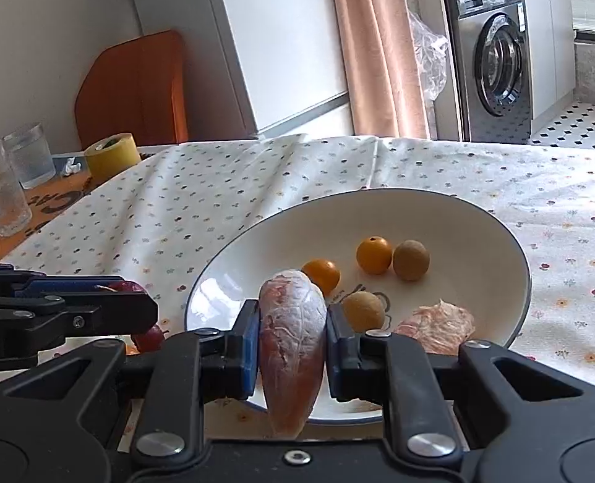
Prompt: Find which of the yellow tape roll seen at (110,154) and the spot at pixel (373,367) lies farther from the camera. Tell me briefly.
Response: The yellow tape roll seen at (110,154) is the farther one.

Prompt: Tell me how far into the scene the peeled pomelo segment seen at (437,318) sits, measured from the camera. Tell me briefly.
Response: The peeled pomelo segment seen at (437,318) sits about 23.9 cm away.

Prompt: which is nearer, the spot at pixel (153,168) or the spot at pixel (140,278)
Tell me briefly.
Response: I'd say the spot at pixel (140,278).

